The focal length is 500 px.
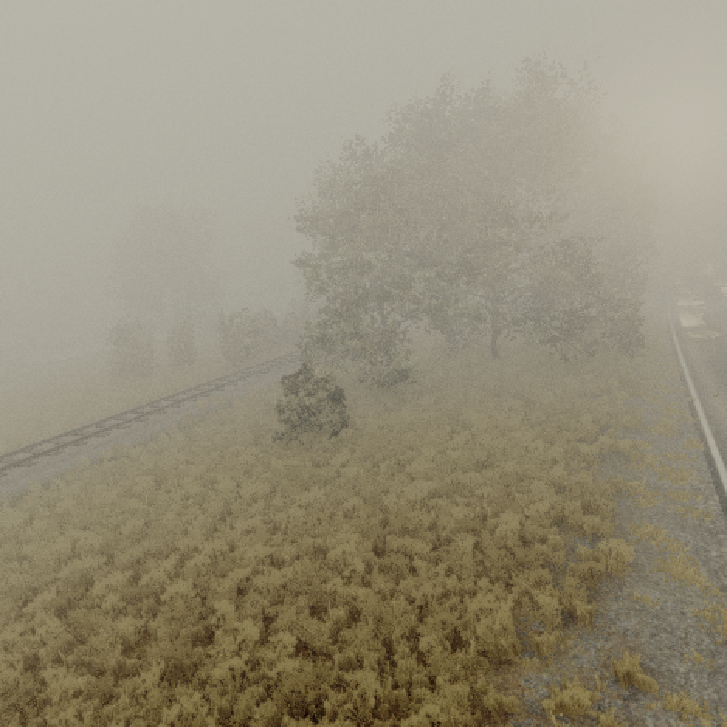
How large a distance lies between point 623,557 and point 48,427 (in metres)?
24.5

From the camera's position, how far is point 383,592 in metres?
10.2

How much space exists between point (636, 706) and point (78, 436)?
70.5 feet

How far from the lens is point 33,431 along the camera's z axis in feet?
78.0

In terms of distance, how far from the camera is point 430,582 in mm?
9692

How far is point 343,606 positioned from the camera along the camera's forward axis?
9.99m

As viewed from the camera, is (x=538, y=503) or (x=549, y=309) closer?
(x=538, y=503)

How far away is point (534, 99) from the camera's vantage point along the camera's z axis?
2230cm

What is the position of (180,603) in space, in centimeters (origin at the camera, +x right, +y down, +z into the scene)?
(-348, 451, 960)

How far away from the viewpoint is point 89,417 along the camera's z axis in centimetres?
2483

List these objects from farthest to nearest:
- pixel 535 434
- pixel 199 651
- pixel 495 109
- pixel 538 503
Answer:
pixel 495 109 → pixel 535 434 → pixel 538 503 → pixel 199 651

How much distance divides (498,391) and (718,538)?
462 inches

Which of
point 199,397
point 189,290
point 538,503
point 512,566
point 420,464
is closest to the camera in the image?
point 512,566

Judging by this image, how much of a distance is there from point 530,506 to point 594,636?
352 cm

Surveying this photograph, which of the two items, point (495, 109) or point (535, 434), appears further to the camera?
point (495, 109)

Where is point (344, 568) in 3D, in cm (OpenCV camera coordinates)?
(-43, 443, 1116)

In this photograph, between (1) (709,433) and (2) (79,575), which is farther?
(1) (709,433)

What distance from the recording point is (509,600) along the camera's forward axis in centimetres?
884

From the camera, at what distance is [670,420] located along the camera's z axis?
17485 millimetres

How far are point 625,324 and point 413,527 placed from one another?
19683 mm

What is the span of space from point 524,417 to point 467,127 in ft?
47.2

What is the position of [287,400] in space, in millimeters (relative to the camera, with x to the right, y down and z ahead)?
(-2836, 1323, 18330)

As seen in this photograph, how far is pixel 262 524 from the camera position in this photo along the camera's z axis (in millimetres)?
13183
